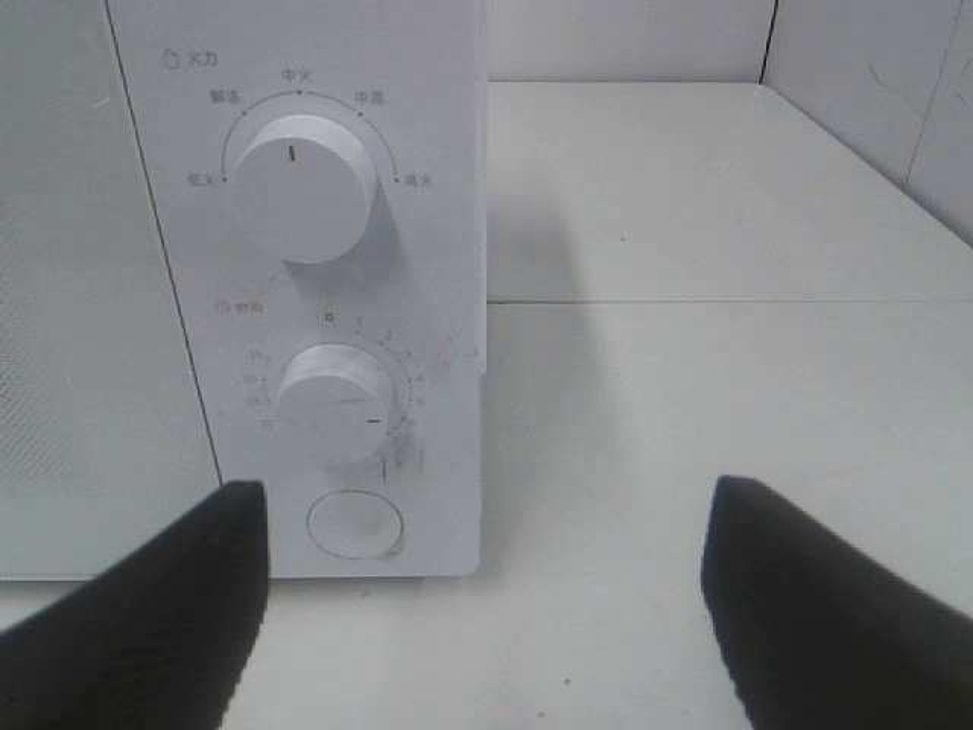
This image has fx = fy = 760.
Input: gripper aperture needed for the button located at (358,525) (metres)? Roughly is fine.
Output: 0.04 meters
